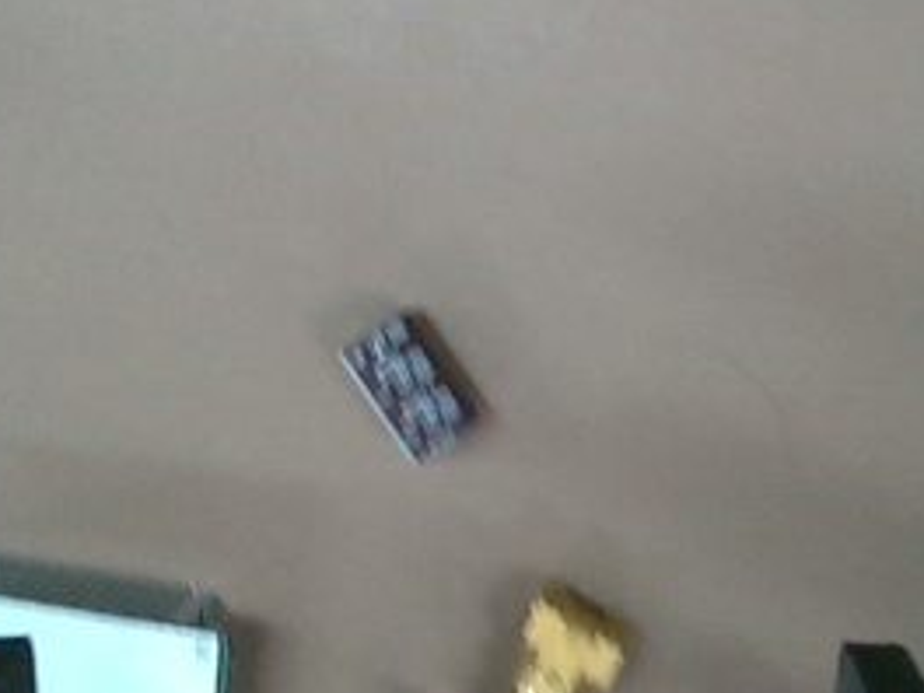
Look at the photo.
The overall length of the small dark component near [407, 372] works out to 49 mm.
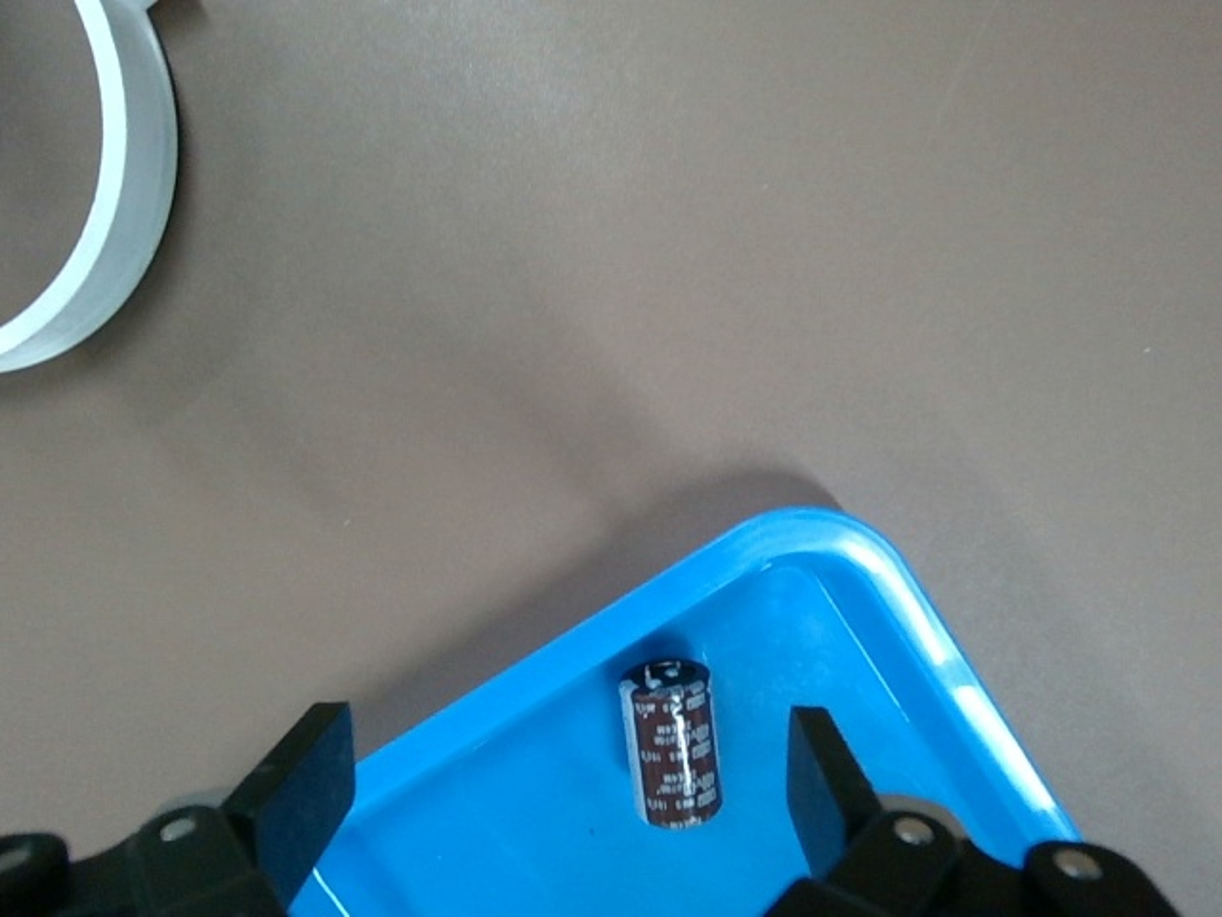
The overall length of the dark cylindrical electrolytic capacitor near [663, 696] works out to 51 mm.
